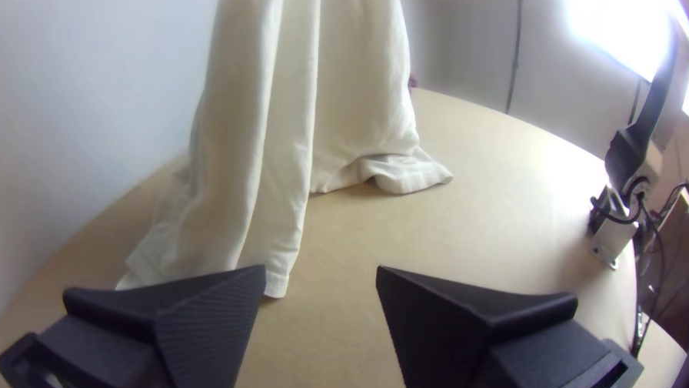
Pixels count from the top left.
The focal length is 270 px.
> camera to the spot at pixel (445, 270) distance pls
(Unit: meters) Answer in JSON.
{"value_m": 0.234}
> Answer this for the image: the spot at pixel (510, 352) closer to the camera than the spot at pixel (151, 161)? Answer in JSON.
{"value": true}
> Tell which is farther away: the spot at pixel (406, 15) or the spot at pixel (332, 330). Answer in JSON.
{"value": "spot at pixel (406, 15)"}
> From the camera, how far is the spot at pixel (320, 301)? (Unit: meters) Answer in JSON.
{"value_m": 0.218}
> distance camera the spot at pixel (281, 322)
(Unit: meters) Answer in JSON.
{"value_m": 0.203}
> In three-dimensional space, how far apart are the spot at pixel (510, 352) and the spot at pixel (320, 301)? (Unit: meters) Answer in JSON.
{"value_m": 0.198}
